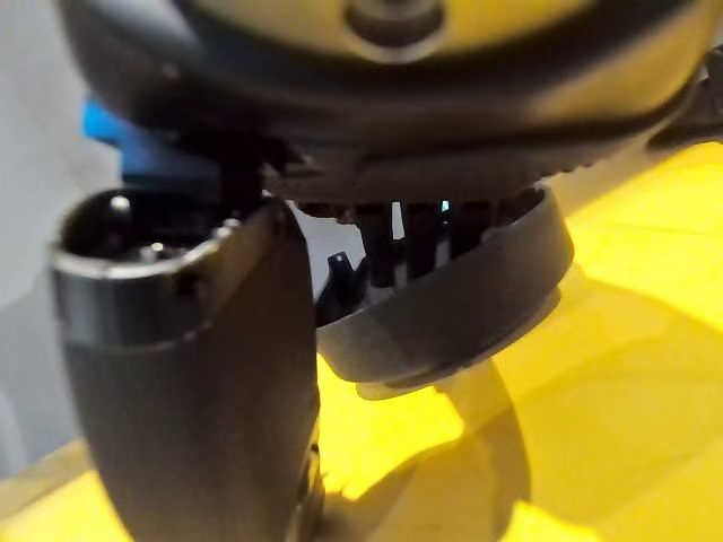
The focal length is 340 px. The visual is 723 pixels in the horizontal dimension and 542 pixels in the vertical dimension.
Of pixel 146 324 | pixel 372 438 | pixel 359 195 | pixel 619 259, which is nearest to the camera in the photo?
pixel 146 324

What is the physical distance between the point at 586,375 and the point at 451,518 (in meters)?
0.06

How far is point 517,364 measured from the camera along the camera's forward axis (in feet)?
0.43

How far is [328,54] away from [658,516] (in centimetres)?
10.8

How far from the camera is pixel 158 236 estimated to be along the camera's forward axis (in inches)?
2.04

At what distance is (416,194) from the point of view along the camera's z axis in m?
0.07

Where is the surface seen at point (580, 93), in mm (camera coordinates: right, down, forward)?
(29, -26, 47)

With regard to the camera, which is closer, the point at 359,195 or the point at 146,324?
the point at 146,324

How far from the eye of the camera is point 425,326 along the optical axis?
10.3cm

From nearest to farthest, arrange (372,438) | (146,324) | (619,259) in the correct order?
(146,324)
(372,438)
(619,259)

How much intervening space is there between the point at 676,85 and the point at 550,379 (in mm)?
95

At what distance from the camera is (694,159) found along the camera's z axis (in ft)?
0.76

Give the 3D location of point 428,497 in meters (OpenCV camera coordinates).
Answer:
(0.017, 0.064, 0.100)

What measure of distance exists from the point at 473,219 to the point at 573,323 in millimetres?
72

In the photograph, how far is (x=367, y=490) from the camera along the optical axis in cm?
11.1

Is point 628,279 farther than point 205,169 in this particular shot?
Yes

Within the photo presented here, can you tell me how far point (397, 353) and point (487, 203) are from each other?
0.172 ft

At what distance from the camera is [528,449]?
0.325ft

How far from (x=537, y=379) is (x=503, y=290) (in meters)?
0.04

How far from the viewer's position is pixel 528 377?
0.404ft

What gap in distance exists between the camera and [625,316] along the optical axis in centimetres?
12.9

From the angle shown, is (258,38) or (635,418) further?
(635,418)

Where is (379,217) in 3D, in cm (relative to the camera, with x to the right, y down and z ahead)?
(0.3, -2.0, 11.0)
